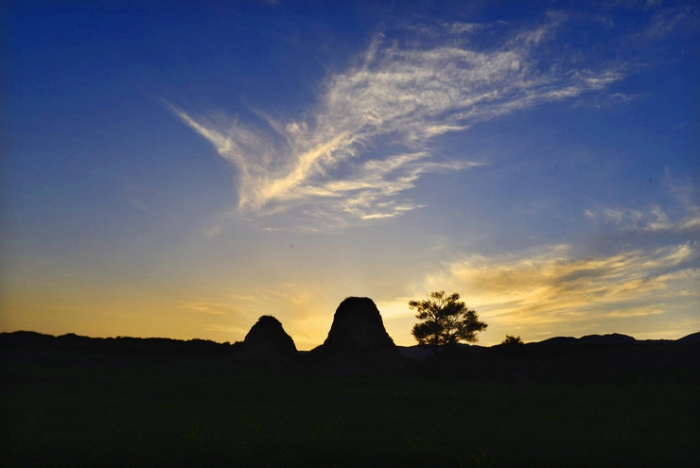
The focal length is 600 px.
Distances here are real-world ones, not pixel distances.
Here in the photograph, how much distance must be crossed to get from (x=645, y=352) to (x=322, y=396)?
42.0 m

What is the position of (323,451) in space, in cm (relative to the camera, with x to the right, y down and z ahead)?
(-111, 893, 2448)

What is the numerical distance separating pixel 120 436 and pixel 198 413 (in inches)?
352

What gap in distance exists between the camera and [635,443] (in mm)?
26906

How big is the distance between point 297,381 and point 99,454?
4157cm

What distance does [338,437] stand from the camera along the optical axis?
27625mm

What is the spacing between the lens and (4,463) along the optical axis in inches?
889

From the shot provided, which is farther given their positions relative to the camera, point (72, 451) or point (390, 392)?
point (390, 392)

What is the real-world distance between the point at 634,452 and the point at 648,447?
1.53 meters

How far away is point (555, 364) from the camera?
239 feet

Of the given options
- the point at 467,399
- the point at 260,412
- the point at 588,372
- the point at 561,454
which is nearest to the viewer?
the point at 561,454

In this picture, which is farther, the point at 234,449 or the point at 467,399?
the point at 467,399

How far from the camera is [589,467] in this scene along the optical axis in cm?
2259

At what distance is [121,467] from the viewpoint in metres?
22.1

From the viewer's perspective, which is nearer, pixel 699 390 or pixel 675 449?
pixel 675 449

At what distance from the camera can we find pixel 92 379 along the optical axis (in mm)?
62156

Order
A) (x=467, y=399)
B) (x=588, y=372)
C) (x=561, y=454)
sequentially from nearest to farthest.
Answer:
(x=561, y=454)
(x=467, y=399)
(x=588, y=372)

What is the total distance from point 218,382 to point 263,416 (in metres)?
27.7

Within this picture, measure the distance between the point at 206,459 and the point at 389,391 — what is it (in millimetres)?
32289

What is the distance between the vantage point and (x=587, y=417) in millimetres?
36375

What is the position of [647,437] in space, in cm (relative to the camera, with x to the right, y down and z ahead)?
(1441, 985, 2888)

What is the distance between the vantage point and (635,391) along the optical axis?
5125cm

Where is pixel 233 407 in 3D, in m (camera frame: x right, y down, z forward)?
(-7.98, 11.82, 40.72)
